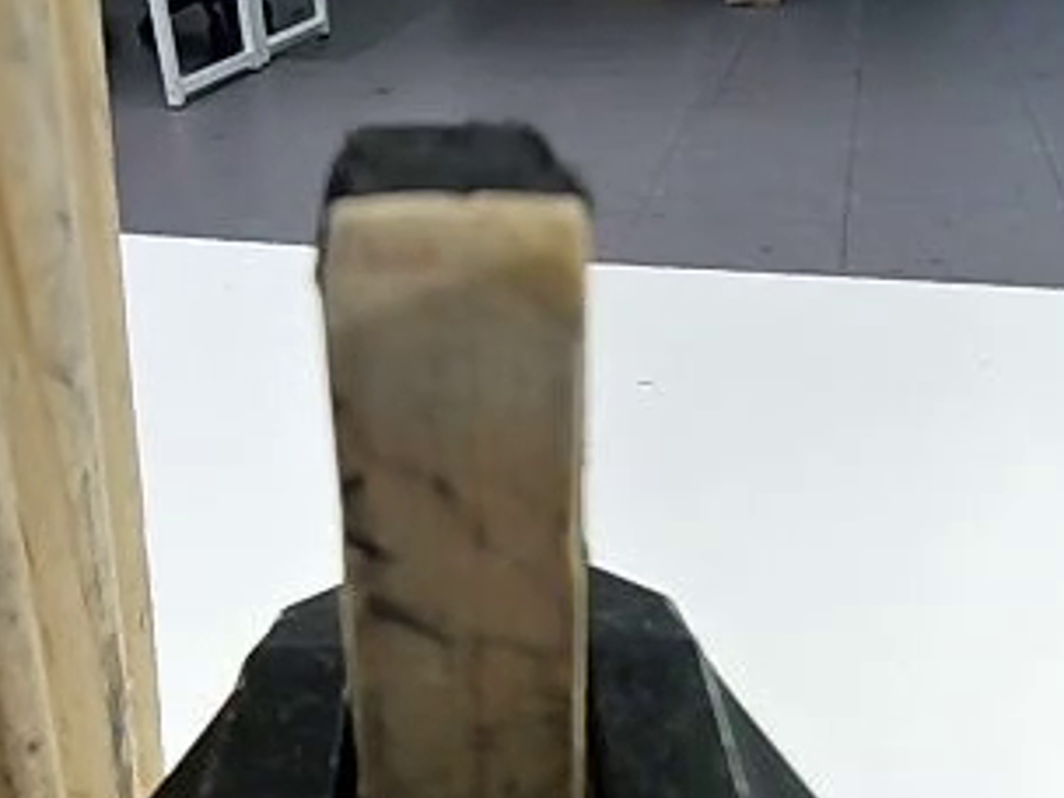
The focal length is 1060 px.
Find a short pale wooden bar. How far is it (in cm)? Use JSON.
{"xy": [453, 397], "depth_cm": 5.4}
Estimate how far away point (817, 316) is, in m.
0.40
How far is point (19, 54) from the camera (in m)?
0.07
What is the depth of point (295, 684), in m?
0.07
